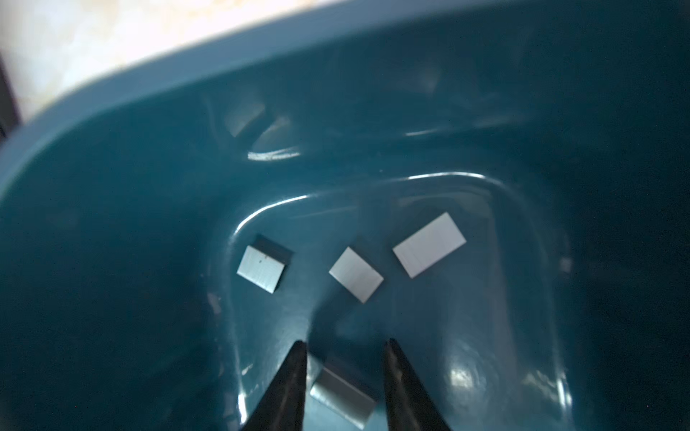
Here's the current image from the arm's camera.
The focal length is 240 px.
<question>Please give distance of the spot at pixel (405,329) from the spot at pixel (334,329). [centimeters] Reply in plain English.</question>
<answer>In the real scene, the spot at pixel (405,329) and the spot at pixel (334,329) are separated by 2.8 centimetres, point to point.</answer>
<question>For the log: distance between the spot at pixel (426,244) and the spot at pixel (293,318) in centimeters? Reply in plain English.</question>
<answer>Straight-line distance, the spot at pixel (426,244) to the spot at pixel (293,318): 6.1 centimetres.</answer>
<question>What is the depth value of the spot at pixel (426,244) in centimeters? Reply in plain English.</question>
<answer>Along the camera's viewing axis, the spot at pixel (426,244) is 9.0 centimetres out.</answer>
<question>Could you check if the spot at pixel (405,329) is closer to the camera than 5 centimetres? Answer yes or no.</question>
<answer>No</answer>
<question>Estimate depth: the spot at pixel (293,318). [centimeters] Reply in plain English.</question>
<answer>The distance between the lens and the spot at pixel (293,318) is 10.2 centimetres.</answer>
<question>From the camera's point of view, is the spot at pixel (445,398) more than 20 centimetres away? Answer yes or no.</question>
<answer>No</answer>
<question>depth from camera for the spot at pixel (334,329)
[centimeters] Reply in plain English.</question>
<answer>The estimated depth of the spot at pixel (334,329) from the camera is 9.9 centimetres.</answer>
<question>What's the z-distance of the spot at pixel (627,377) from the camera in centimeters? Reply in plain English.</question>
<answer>Seen from the camera, the spot at pixel (627,377) lies at a depth of 7.7 centimetres.</answer>
